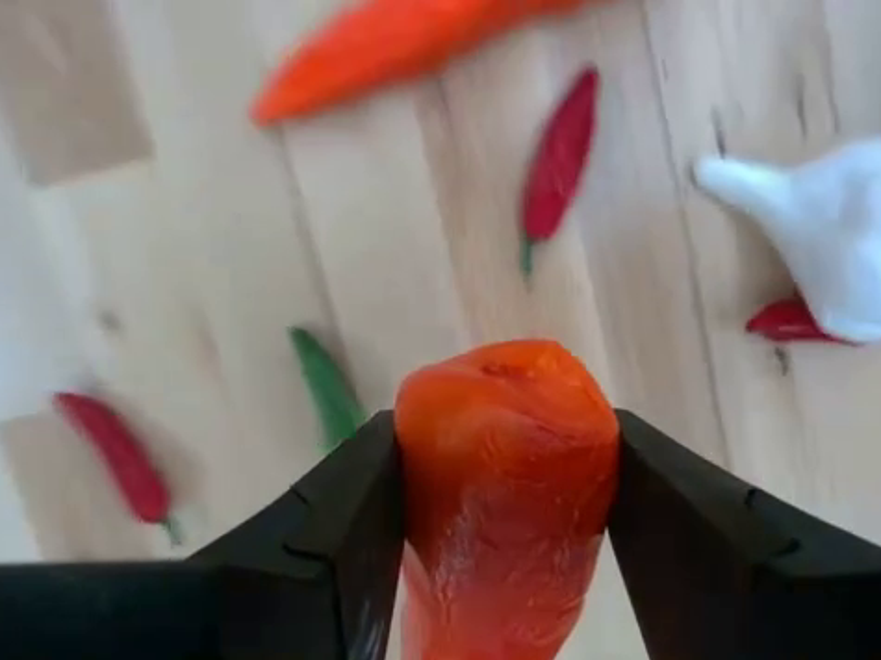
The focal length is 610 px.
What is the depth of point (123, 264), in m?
0.207
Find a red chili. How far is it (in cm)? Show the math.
Position in the image: (562, 151)
Opposite edges: (523, 270), (591, 66)
Size in the image = sqrt((591 - 523)^2 + (270 - 66)^2) = 215 px
Real size: about 6.6 cm
Distance = focal length * real size / size in the image = 610 * 6.6 / 215 = 18.7 cm
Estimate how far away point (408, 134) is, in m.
0.197
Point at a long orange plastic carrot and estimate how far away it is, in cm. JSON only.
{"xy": [390, 39], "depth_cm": 17.4}
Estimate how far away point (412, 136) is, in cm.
19.7
